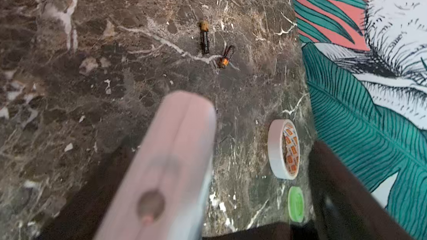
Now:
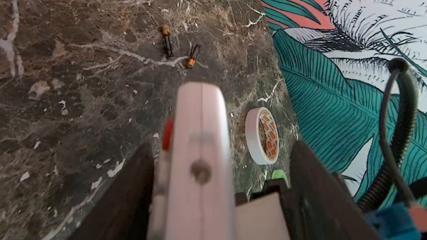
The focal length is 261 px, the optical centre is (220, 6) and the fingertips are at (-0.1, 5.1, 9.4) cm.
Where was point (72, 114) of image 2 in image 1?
[114, 94]
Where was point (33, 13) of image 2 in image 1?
out of view
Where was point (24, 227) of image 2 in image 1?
[64, 197]
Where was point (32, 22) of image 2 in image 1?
[89, 0]
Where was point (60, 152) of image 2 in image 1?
[101, 129]
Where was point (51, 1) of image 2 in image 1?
out of view
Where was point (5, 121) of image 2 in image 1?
[57, 91]
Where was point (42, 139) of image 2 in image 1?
[87, 114]
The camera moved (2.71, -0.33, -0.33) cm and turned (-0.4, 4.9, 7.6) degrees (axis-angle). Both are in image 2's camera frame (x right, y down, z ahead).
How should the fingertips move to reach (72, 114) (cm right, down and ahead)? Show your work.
In image 1: (114, 94)
Lens distortion: small
Without the rotation = (114, 94) rotated by (0.4, -4.9, -7.6) degrees = (101, 110)
Shift in x = 101 - 72 = 29 px
Pixels from centre = 101 - 220 = -119 px
Depth = (focal length · move right - pixels from centre · move ahead) / shift = (261 · 2.71 - (-119) · (-0.33)) / 29 = (707.31 - 39.27) / 29 = 668.04 / 29 = 23.0 cm
Right of the camera ≈ -13.0 cm
Down from the camera ≈ 8.9 cm
From the fingertips = (right, down, depth) - fingertips = (-13.0, 8.9, 23.0) - (-0.1, 5.1, 9.4) = (-12.9, 3.8, 13.6) cm
Between the fingers? no
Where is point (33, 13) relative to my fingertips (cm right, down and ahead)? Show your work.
In image 1: out of view, so can't triangulate
Depth ≈ 23.4 cm
Right of the camera = (x - centre x) · depth / focal length = (33 - 220) · 23.4 / 261 = -16.8 cm
Down from the camera = (y - centre y) · depth / focal length = (13 - 6) · 23.4 / 261 = 0.6 cm
From the fingertips = (right, down, depth) - fingertips = (-16.8, 0.6, 23.4) - (-0.1, 5.1, 9.4) = (-16.7, -4.5, 14.0) cm
Between the fingers? no
